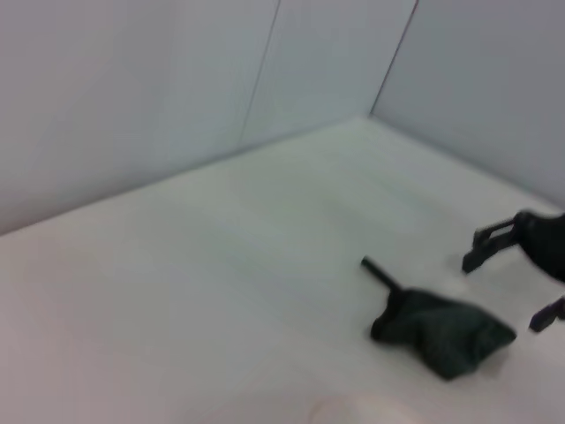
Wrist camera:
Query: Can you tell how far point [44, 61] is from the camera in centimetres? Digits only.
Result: 40.0
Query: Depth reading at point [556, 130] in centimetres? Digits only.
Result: 80.5
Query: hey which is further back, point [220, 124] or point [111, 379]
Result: point [220, 124]
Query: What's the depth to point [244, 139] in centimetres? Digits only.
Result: 67.3
